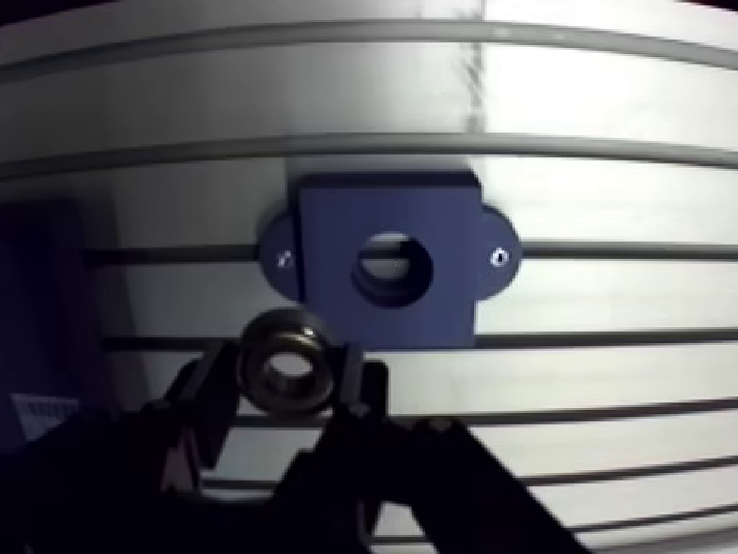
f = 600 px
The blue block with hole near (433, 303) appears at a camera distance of 26 cm.
